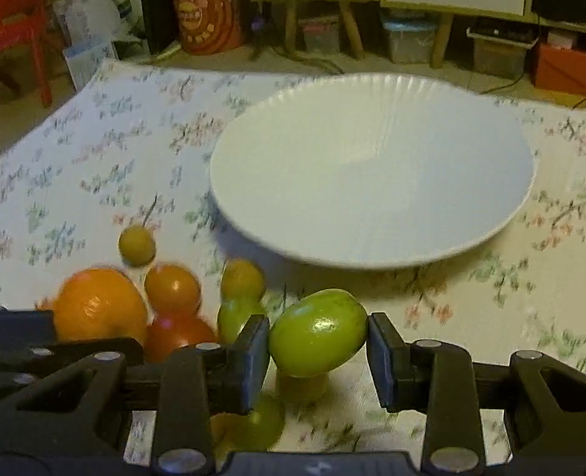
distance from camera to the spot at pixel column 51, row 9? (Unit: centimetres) It's roughly 144.5 centimetres from the lens.
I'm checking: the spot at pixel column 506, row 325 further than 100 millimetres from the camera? yep
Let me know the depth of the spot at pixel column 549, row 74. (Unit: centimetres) That's 100.3 centimetres.
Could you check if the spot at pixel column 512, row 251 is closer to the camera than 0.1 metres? nope
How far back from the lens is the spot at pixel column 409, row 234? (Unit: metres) It's about 0.263 metres away.
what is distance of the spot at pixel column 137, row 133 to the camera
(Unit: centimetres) 42.5 centimetres or so.
